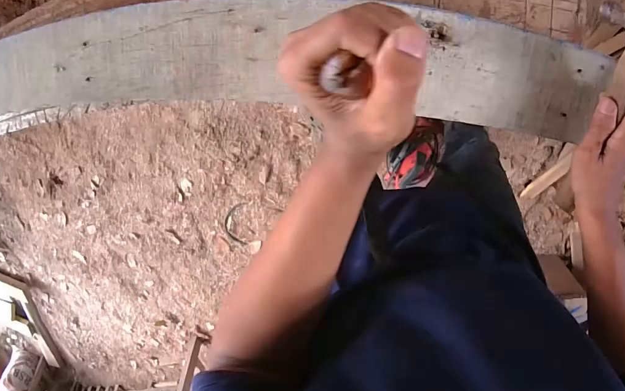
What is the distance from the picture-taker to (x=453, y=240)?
373mm

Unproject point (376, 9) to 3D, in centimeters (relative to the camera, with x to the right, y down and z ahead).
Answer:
(3.3, -10.7, 19.7)

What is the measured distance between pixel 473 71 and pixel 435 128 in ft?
2.933

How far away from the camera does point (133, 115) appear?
129.9cm

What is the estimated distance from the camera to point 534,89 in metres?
0.330

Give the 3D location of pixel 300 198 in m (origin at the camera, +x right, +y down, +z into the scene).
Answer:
(-0.009, 0.002, 0.279)

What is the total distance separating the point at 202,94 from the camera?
0.385 m

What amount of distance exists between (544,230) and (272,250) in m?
1.494

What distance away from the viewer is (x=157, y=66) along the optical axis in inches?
14.77

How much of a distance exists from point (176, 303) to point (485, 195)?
1627mm

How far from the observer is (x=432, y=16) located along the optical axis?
0.315 m

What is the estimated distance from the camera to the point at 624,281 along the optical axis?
0.291 m

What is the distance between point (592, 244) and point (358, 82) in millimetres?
322

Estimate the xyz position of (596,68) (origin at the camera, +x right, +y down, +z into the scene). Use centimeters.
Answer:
(29.1, -14.4, 30.2)

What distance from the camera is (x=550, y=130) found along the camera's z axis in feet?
1.145

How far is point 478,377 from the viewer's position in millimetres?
200
